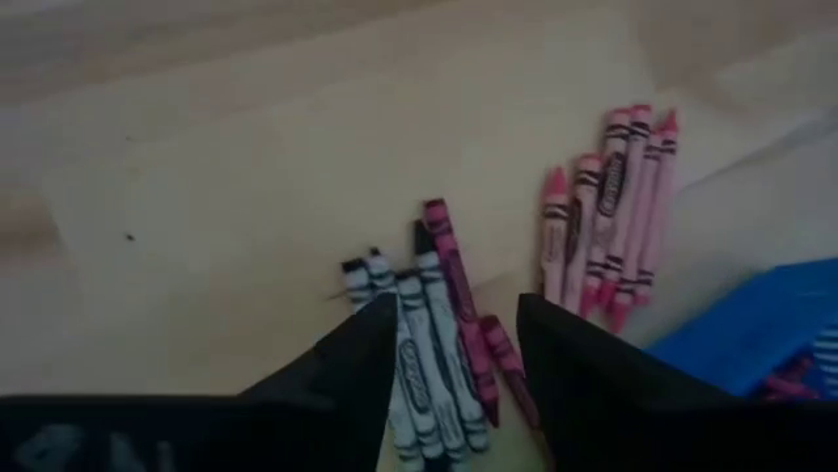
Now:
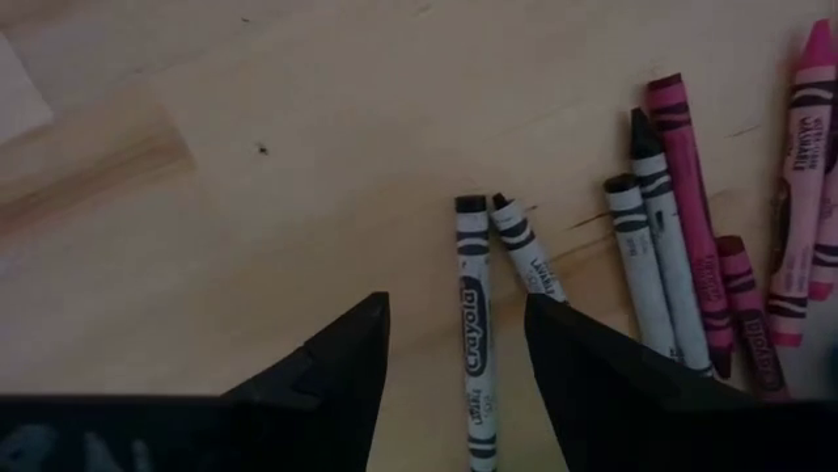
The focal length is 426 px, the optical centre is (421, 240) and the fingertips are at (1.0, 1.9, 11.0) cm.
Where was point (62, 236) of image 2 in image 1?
out of view
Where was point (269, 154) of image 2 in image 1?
[136, 240]
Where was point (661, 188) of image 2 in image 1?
[436, 278]
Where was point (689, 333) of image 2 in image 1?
[462, 390]
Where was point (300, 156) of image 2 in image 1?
[163, 244]
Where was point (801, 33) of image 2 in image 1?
[550, 173]
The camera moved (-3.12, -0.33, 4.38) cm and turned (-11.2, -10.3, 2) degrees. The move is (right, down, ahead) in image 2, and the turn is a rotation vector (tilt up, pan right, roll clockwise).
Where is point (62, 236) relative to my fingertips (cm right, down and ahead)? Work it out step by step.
Same point in image 1: out of view, so can't triangulate
Estimated depth: about 11.0 cm
Right of the camera = (x - centre x) * depth / focal length = (62 - 421) * 11.0 / 426 = -9.3 cm
Down from the camera = (y - centre y) * depth / focal length = (236 - 240) * 11.0 / 426 = -0.1 cm
Offset = (right, down, depth) - fingertips = (-9.3, -0.1, 11.0) - (1.0, 1.9, 11.0) = (-10.3, -2.0, 0.0) cm
Between the fingers? no
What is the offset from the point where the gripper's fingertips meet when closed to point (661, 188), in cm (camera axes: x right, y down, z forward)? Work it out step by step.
Same point in image 1: (436, 278)
Lens distortion: small
Corrected for the turn = (436, 278) rotated by (11.2, 10.3, -2) degrees = (514, 192)
Parallax in x = 514 - 661 = -147 px
Pixels from centre = 514 - 421 = 93 px
Depth = (focal length * move right - pixels from centre * move ahead) / parallax = (426 * (-3.12) - 93 * 4.38) / (-147) = (-1329.12 - 407.34) / (-147) = -1736.46 / (-147) = 11.8 cm
Right of the camera = (x - centre x) * depth / focal length = (661 - 421) * 11.8 / 426 = 6.6 cm
Down from the camera = (y - centre y) * depth / focal length = (188 - 240) * 11.8 / 426 = -1.4 cm
Offset = (right, down, depth) - fingertips = (6.6, -1.4, 11.8) - (1.0, 1.9, 11.0) = (5.6, -3.3, 0.8) cm
Between the fingers? no
